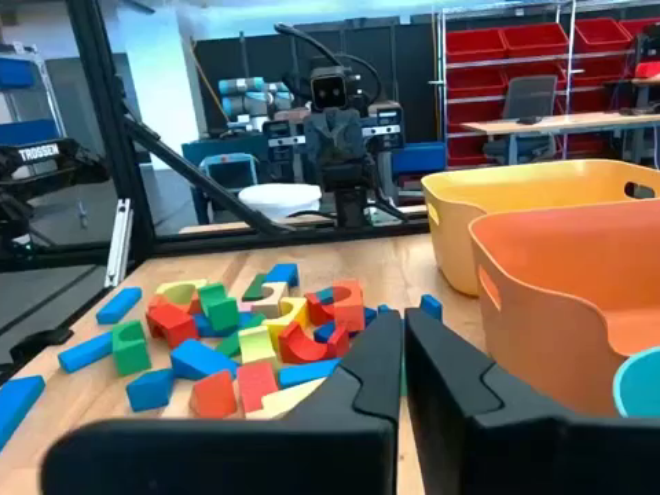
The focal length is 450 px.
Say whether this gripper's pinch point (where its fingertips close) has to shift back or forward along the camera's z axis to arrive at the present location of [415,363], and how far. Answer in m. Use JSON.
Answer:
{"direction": "back", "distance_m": 0.022}

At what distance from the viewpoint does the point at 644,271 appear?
1.346 feet

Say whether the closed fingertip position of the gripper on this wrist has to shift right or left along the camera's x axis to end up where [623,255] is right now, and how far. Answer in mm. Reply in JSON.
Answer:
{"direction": "right", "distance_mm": 264}

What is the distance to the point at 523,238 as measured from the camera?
1.358 feet

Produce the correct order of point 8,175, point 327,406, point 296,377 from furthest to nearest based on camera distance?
point 8,175 → point 296,377 → point 327,406

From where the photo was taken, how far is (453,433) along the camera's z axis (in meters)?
0.064

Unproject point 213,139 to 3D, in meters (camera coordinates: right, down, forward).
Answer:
(-0.666, -0.624, 2.622)

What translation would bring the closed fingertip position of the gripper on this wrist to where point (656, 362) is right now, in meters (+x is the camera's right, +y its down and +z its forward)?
(0.125, 0.032, 0.077)

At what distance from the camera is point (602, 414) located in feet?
0.791

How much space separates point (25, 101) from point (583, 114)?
4.419 m

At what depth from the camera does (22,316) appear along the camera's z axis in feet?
7.983

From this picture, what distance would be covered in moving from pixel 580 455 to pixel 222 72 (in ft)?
13.667

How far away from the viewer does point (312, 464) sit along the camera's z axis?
3.7cm

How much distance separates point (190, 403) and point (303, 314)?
0.480 ft

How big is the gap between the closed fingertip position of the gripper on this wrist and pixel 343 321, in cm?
33.8

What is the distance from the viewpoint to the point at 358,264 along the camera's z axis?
0.655m

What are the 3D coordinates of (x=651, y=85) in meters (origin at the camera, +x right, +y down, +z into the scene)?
(2.493, -1.257, 3.283)

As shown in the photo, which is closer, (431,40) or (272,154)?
(272,154)

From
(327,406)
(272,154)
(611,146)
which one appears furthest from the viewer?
(611,146)

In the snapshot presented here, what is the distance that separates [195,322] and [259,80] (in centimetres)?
231.6

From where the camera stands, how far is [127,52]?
4.515 m

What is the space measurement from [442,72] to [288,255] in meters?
3.317

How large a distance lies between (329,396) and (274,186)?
235.6cm

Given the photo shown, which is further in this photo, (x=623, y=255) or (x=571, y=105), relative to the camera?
(x=571, y=105)

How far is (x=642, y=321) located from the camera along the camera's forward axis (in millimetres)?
413

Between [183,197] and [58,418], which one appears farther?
[183,197]

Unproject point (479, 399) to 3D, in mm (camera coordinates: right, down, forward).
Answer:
(21, 22, 62)
